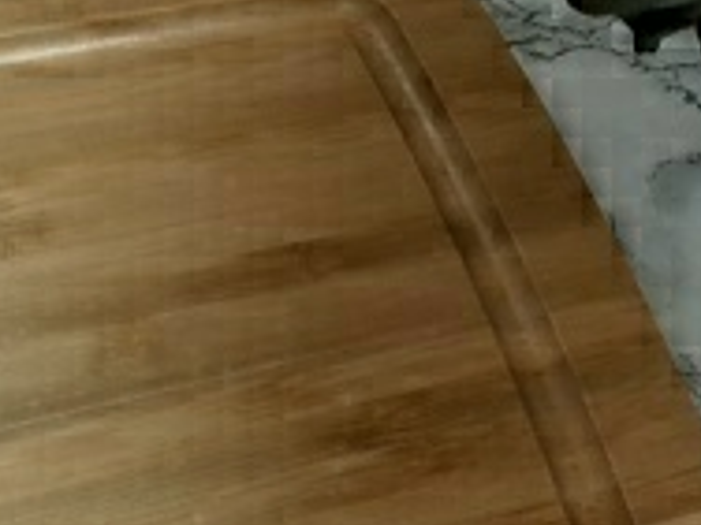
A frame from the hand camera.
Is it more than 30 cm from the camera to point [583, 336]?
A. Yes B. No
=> B
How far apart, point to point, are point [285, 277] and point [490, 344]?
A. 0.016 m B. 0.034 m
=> B
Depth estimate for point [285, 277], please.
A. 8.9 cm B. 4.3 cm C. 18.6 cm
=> C
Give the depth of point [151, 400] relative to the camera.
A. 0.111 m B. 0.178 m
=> B
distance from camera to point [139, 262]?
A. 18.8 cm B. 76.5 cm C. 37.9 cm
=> A
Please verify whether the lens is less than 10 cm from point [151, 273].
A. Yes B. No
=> B
